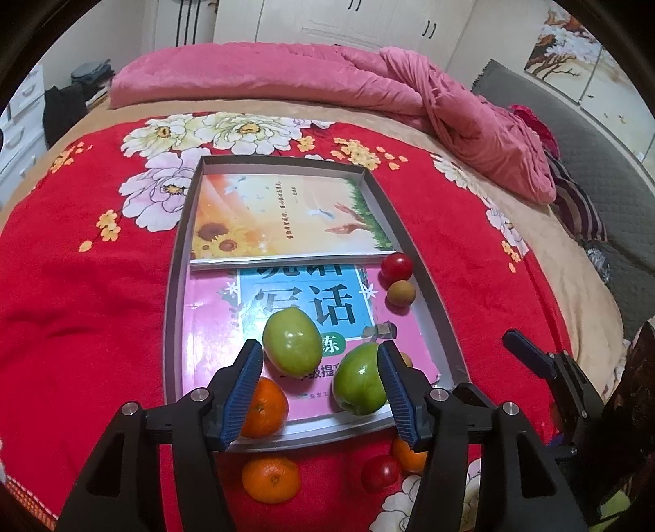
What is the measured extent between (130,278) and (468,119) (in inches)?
28.61

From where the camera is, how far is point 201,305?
19.0cm

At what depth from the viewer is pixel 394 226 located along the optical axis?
0.913ft

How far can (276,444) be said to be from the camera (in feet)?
0.413

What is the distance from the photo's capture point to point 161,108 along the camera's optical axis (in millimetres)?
395

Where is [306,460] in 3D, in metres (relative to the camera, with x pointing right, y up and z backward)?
(-0.012, -0.128, -0.147)

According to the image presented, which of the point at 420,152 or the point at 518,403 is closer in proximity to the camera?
the point at 518,403

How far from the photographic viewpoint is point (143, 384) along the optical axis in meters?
0.142

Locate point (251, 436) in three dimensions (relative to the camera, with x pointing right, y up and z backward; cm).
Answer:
(-4.2, -9.2, -12.4)

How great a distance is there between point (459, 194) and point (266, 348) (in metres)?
0.417

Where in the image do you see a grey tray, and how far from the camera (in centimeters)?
[172, 295], 16.5 centimeters

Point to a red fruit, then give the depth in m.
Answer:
(396, 266), 0.237 m

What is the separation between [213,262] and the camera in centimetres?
19.8

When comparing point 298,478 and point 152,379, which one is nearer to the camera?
point 298,478

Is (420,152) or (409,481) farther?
(420,152)

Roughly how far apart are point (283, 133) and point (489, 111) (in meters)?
0.544

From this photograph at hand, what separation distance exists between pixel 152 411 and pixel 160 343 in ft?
0.392

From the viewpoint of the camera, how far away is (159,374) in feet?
0.495

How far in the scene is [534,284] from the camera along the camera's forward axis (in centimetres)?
31.9
